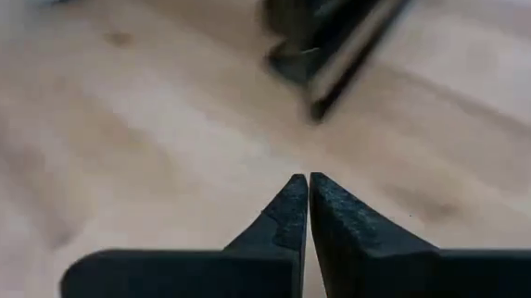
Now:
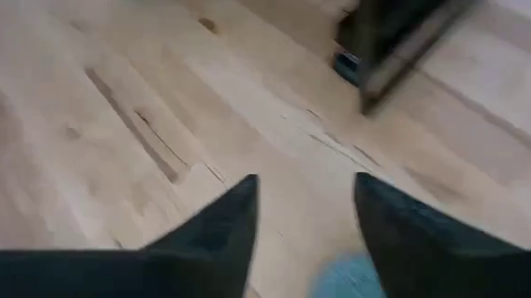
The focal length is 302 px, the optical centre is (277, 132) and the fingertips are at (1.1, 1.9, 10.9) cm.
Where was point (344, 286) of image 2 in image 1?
out of view
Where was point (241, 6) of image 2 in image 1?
[155, 15]
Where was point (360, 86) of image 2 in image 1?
[303, 86]
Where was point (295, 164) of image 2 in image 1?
[229, 199]
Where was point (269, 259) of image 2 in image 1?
out of view
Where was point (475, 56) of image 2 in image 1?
[438, 40]
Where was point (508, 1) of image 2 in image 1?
out of view
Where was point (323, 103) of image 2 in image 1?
[261, 113]
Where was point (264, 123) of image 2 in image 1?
[187, 148]
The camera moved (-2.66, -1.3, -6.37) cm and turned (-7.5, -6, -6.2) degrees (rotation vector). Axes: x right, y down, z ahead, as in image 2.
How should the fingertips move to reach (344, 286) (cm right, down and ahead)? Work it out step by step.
Same point in image 1: out of view, so can't triangulate
Depth by eye ≈ 20.8 cm
Right of the camera = (x − centre x) × depth / focal length = (344 − 277) × 20.8 / 302 = 4.6 cm
Down from the camera = (y − centre y) × depth / focal length = (286 − 132) × 20.8 / 302 = 10.6 cm
Offset = (right, down, depth) − fingertips = (4.6, 10.6, 20.8) − (1.1, 1.9, 10.9) = (3.5, 8.7, 9.9) cm
Would the fingertips close on that exact spot? no
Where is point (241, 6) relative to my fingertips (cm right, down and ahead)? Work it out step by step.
Same point in image 1: (155, 15)
Lens distortion: small
Corrected for the turn = (155, 15) rotated by (7.5, 6, 6.2) degrees = (200, -40)
Parallax in y = -40 − 6 = -46 px
Pixels from centre = -40 − 132 = -172 px
Depth = (focal length × move down − pixels from centre × move ahead) / parallax = (302 × (-1.3) − (-172) × (-6.37)) / (-46) = (-392.6 − 1095.64) / (-46) = -1488.24 / (-46) = 32.4 cm
Right of the camera ≈ -4.0 cm
Down from the camera ≈ -13.6 cm
Offset = (right, down, depth) − fingertips = (-4.0, -13.6, 32.4) − (1.1, 1.9, 10.9) = (-5.1, -15.5, 21.5) cm
Would the fingertips close on that exact spot? no
